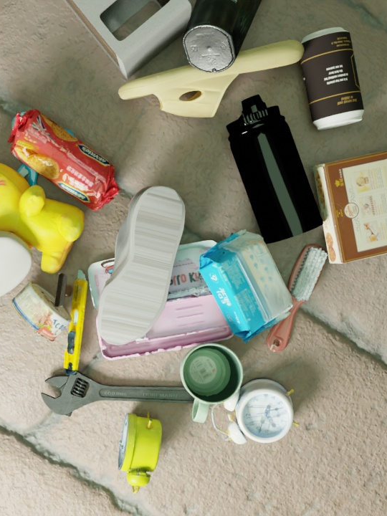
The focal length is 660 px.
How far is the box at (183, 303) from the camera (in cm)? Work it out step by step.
Edge pixels: (99, 346), (227, 322)
True span across the view ≈ 19.3 cm
Span in pixels = √((227 - 99)² + (346 - 322)²) = 130 px
Distance = focal length × true span / span in pixels = 660 × 19.3 / 130 = 98.0 cm
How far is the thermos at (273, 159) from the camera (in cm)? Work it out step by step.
Edge pixels: (246, 98), (295, 235)
True span across the view ≈ 20.6 cm
Span in pixels = √((295 - 246)² + (235 - 98)²) = 145 px
Distance = focal length × true span / span in pixels = 660 × 20.6 / 145 = 93.8 cm
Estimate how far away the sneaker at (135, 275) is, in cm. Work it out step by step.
Edge pixels: (165, 186), (118, 345)
True span across the view ≈ 23.7 cm
Span in pixels = √((165 - 118)² + (345 - 186)²) = 166 px
Distance = focal length × true span / span in pixels = 660 × 23.7 / 166 = 94.2 cm
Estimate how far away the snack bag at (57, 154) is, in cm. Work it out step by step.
Edge pixels: (12, 123), (115, 195)
True span across the view ≈ 18.0 cm
Span in pixels = √((115 - 12)² + (195 - 123)²) = 126 px
Distance = focal length × true span / span in pixels = 660 × 18.0 / 126 = 94.3 cm
